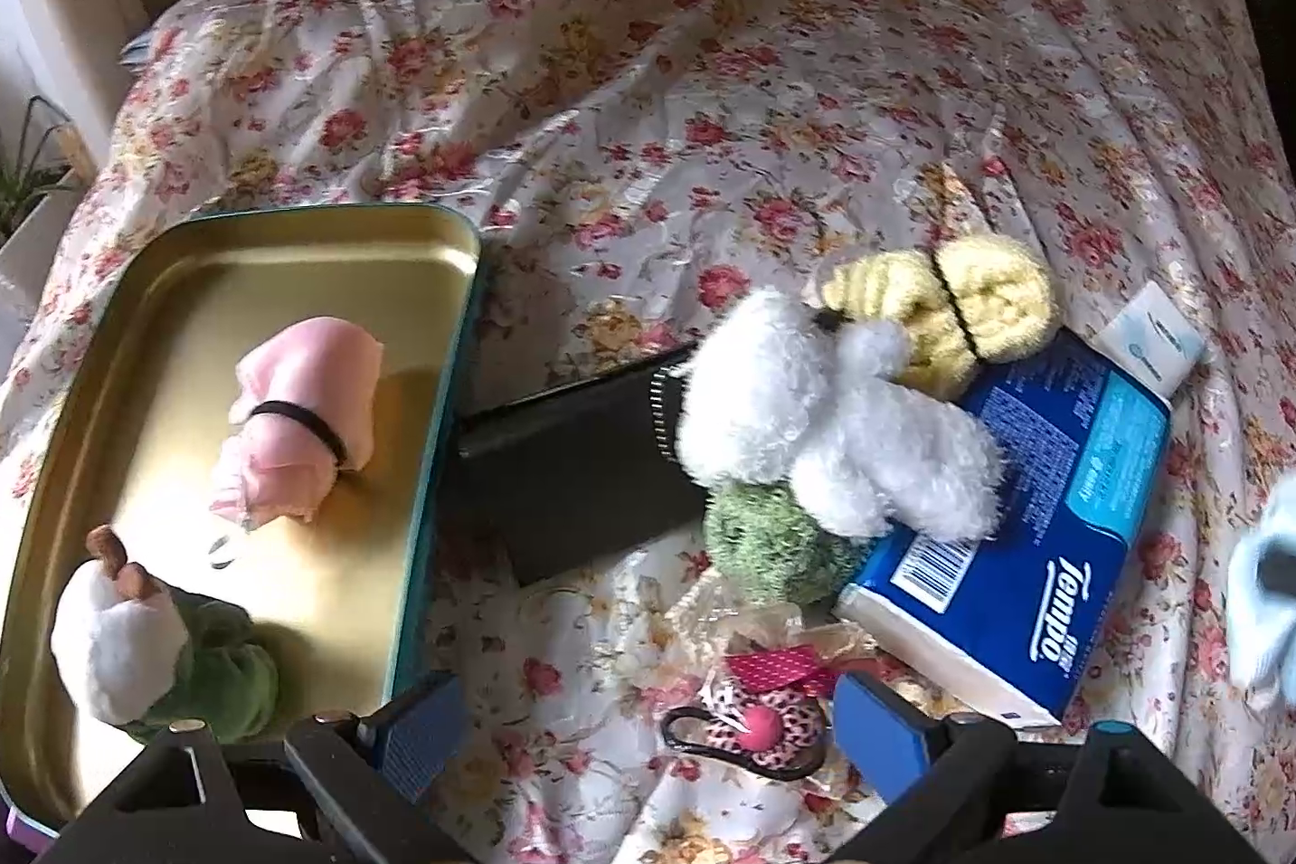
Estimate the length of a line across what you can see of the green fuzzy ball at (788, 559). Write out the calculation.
Actual size ≈ 5.6 cm
Edge pixels: (710, 499), (834, 594)
Size in the image = √((834 - 710)² + (594 - 499)²) = 156 px
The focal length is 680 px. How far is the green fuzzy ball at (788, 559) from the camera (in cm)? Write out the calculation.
Depth = focal length · actual size / size in the image = 680 · 5.6 / 156 = 24.4 cm
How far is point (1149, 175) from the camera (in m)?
0.34
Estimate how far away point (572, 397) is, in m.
0.23
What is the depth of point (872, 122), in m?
0.34
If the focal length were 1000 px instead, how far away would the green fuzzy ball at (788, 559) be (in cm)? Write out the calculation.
Depth = focal length · actual size / size in the image = 1000 · 5.6 / 156 = 35.9 cm
